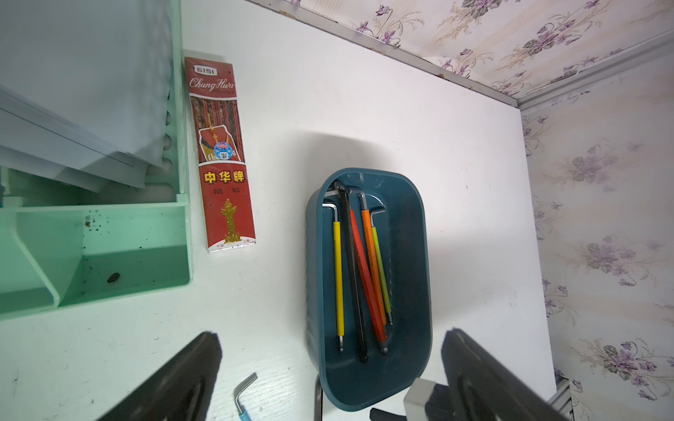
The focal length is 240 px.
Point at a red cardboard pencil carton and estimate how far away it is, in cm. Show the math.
Position in the image: (223, 174)
Endpoints: (208, 60), (232, 247)
Size in pixels = √((232 - 208)² + (247 - 60)²) = 189 px
Real size ≈ 19.2 cm
Distance from the camera = focal length × real size / size in pixels = 240 × 19.2 / 189 = 24.4 cm
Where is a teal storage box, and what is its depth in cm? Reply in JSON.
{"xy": [356, 383], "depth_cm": 28.1}
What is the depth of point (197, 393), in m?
0.08
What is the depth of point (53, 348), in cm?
19.3
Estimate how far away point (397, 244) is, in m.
0.36
